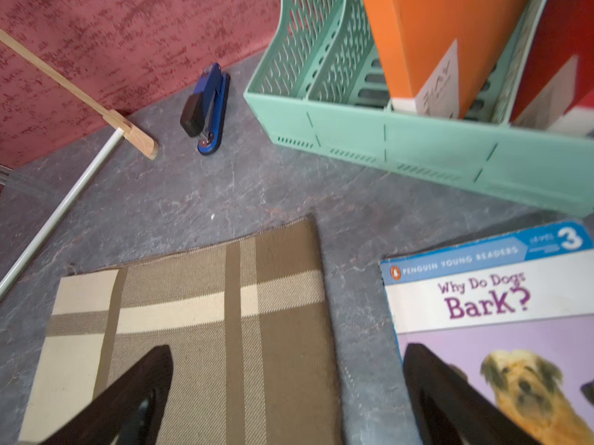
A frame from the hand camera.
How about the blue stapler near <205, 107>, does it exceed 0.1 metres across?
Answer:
No
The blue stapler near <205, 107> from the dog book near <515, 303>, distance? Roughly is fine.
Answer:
~42 centimetres
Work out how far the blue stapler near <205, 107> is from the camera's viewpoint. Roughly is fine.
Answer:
Estimated at 39 centimetres.
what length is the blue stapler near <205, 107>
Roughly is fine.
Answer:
Around 13 centimetres long.
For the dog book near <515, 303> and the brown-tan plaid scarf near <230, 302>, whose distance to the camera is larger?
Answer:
The farther one is the brown-tan plaid scarf.
